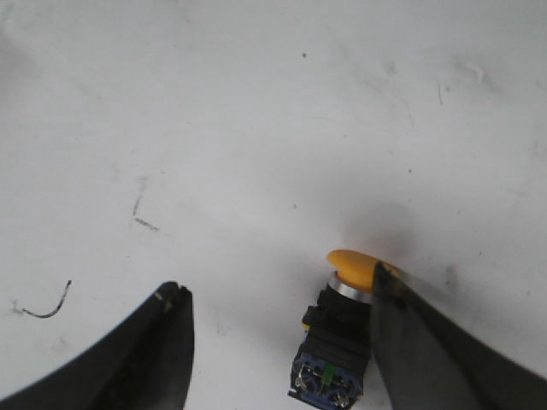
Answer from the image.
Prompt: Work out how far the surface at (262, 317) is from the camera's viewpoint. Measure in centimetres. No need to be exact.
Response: 25 cm.

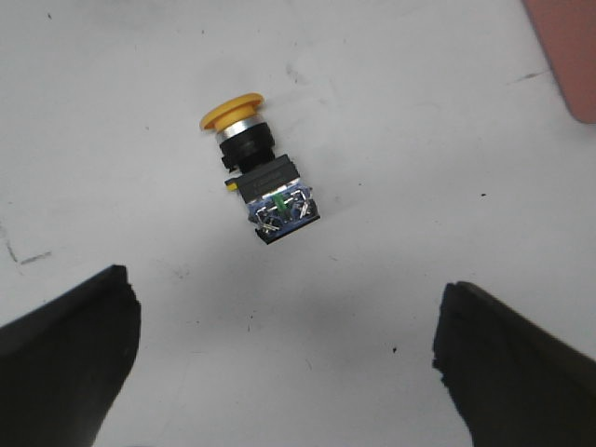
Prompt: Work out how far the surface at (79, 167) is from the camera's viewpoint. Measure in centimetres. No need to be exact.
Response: 26 cm.

